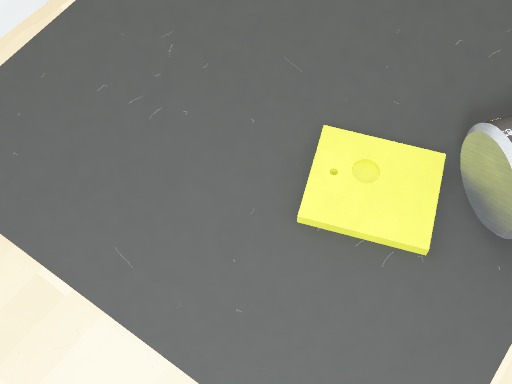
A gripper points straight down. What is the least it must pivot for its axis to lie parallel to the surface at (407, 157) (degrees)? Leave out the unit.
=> 90
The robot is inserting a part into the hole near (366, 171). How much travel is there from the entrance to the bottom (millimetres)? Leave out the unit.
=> 5
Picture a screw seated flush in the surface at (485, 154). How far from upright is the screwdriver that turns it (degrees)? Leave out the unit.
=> 90
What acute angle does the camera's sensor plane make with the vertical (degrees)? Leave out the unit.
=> 62
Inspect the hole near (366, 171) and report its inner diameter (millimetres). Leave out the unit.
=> 19
